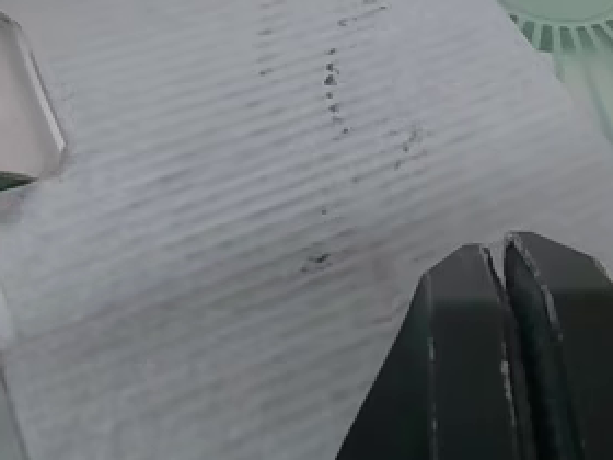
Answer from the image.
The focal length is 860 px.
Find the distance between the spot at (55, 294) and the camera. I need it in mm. I'd estimate 100 mm.
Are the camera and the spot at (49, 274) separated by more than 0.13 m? No.
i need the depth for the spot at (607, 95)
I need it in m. 0.117 m from the camera.
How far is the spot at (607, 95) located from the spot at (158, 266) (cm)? My estimate is 6.6 cm.
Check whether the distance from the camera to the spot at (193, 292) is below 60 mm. No.
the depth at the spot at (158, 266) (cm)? The depth is 10.2 cm.
